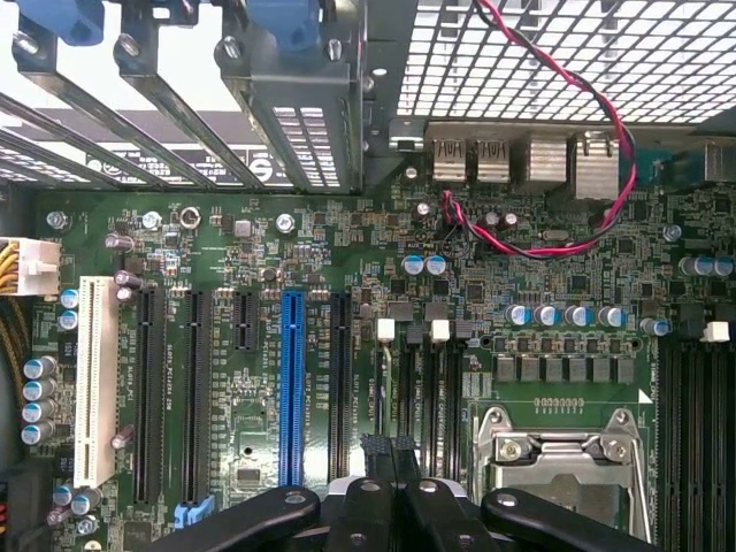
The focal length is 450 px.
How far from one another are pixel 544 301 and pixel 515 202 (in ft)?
0.149

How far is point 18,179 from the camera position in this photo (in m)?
0.182

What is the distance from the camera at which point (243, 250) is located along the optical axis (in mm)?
199

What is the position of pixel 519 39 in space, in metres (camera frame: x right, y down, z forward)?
(0.031, -0.050, 0.093)

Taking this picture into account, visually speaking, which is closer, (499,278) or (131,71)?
(131,71)

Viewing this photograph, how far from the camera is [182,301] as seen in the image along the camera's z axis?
198mm

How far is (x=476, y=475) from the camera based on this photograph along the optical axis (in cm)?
19.5

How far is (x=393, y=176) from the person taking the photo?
0.655ft

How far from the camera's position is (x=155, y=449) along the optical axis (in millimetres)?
193

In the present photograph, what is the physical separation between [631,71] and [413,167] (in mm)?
88

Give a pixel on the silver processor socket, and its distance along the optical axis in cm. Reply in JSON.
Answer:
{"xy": [558, 461], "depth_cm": 19.1}

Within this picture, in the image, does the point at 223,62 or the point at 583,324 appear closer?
the point at 223,62

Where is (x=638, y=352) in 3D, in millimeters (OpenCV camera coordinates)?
(121, 32, 199)

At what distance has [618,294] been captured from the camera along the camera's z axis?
20.0cm

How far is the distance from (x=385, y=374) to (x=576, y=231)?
0.346ft

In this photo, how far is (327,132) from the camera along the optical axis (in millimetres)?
121

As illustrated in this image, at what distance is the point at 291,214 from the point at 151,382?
0.093m

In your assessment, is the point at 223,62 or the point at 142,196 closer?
the point at 223,62
